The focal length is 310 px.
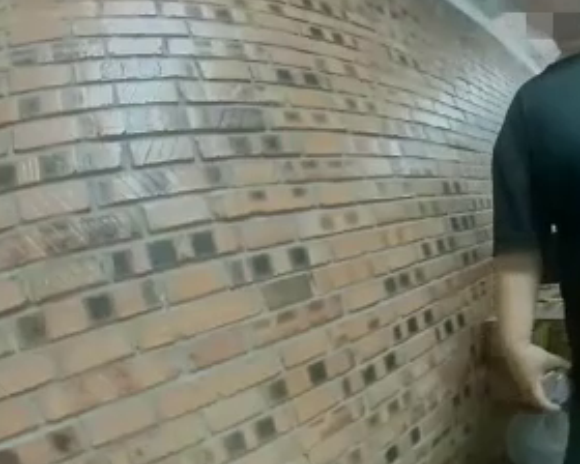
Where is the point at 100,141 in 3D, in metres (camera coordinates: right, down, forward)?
(-0.318, -0.168, 0.501)

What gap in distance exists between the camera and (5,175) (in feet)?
1.336

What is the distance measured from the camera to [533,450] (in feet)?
2.578

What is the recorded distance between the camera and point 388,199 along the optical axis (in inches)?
33.06

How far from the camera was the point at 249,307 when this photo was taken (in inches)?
21.98

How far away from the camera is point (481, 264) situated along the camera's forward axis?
105.4cm

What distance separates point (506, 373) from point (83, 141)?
132.0 centimetres

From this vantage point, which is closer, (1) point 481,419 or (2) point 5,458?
(2) point 5,458

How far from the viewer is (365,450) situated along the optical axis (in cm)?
60.3

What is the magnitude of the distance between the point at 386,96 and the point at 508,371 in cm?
98.4

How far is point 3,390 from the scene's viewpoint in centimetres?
31.7

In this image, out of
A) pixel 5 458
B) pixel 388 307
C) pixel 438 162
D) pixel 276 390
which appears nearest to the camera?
pixel 5 458

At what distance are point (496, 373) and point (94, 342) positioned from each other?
47.18 inches

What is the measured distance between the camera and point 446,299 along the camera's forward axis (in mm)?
887

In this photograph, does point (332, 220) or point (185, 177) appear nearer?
point (185, 177)

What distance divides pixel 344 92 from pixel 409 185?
31.2cm

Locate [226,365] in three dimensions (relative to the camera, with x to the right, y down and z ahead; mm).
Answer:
(-112, 230, 504)

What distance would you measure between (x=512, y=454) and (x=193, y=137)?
1.465 m

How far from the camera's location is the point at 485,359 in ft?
3.107

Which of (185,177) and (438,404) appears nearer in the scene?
(185,177)

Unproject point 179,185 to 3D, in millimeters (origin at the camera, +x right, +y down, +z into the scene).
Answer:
(-194, -87, 552)

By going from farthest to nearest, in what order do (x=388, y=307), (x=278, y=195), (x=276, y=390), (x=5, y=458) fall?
(x=388, y=307)
(x=278, y=195)
(x=276, y=390)
(x=5, y=458)

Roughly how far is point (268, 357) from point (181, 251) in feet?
0.821
